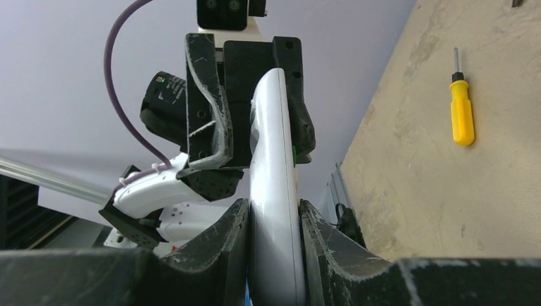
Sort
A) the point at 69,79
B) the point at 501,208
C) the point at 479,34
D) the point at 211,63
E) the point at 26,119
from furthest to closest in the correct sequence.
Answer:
1. the point at 26,119
2. the point at 69,79
3. the point at 479,34
4. the point at 501,208
5. the point at 211,63

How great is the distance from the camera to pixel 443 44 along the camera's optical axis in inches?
17.08

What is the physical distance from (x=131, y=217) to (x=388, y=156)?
0.428 metres

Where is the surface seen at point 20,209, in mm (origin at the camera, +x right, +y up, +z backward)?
(-2349, -534, -2916)

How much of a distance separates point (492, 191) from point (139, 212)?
464 millimetres

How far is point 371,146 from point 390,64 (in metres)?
0.182

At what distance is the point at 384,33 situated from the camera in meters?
0.644

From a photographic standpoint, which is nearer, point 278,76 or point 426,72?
point 278,76

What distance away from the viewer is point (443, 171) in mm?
339

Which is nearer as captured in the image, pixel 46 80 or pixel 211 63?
pixel 211 63

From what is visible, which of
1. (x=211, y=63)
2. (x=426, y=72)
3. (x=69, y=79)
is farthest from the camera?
(x=69, y=79)

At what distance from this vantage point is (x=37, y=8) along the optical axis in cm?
68.3

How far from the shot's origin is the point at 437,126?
1.254ft

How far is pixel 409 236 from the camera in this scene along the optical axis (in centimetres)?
36.4

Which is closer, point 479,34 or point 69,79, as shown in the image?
point 479,34

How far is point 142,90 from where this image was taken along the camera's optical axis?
0.744 meters

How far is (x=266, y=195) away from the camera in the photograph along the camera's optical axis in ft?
0.428

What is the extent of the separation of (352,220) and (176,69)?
50.7 centimetres

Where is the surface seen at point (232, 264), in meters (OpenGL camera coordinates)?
(-0.010, -0.029, -0.079)

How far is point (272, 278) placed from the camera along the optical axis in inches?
4.29

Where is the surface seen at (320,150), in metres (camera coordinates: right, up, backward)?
(0.125, 0.006, -0.766)

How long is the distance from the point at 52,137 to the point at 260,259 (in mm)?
901

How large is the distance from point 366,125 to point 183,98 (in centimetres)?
45.1
